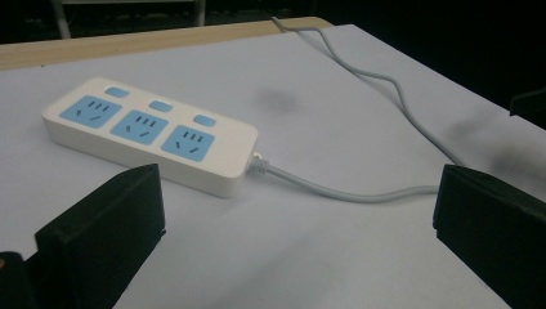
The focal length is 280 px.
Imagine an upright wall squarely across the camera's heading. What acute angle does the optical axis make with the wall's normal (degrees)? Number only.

44

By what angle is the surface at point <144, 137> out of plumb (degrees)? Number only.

89

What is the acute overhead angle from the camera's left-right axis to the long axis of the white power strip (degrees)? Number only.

12

